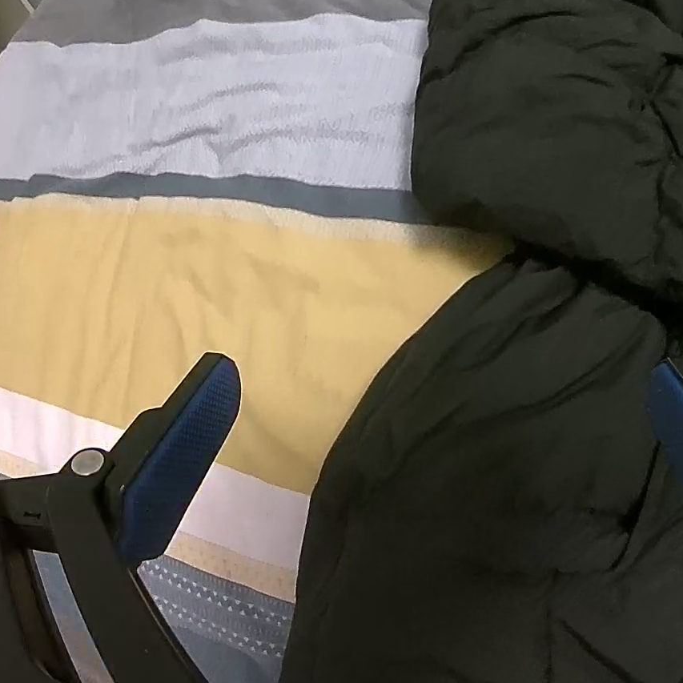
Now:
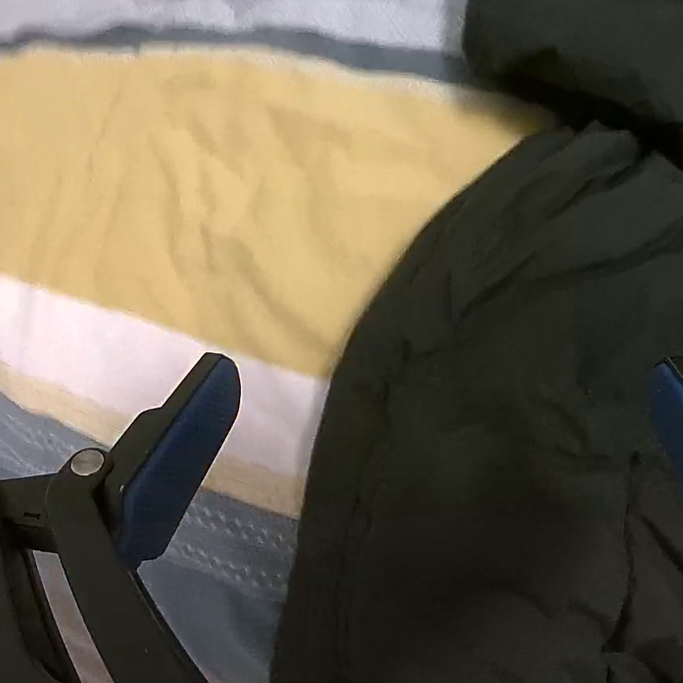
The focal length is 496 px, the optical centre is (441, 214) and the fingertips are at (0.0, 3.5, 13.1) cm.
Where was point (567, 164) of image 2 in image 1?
[497, 312]
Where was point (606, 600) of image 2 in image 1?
out of view
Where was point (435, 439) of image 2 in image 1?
[385, 552]
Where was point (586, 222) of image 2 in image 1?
[512, 368]
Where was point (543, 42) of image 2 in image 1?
[469, 195]
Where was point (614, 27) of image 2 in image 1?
[538, 168]
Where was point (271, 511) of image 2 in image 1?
[276, 598]
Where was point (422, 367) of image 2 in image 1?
[372, 498]
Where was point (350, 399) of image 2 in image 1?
[321, 520]
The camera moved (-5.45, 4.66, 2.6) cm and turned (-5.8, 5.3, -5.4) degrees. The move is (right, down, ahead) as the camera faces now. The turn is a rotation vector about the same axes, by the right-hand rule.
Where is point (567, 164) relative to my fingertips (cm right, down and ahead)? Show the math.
In image 1: (497, 312)
Lens distortion: small
Corrected for the turn = (497, 312) rotated by (5.8, -5.3, 5.4) degrees = (444, 263)
Disparity in x = 444 - 567 = -123 px
Pixels from centre = 444 - 441 = 3 px
Depth = (focal length · move right - pixels from centre · move ahead) / disparity = (496 · (-5.45) - 3 · 2.6) / (-123) = (-2703.2 - 7.8) / (-123) = -2711 / (-123) = 22.0 cm
Right of the camera = (x - centre x) · depth / focal length = (567 - 441) · 22.0 / 496 = 5.6 cm
Down from the camera = (y - centre y) · depth / focal length = (164 - 214) · 22.0 / 496 = -2.2 cm
Offset = (right, down, depth) - fingertips = (5.6, -2.2, 22.0) - (0.0, 3.5, 13.1) = (5.6, -5.7, 8.9) cm
Between the fingers? no
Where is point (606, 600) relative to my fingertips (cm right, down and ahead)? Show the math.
In image 1: out of view, so can't triangulate
Depth ≈ 12.8 cm
Right of the camera ≈ 5.8 cm
Down from the camera ≈ 13.6 cm
Offset = (right, down, depth) - fingertips = (5.8, 13.6, 12.8) - (0.0, 3.5, 13.1) = (5.8, 10.1, -0.3) cm
Between the fingers? no
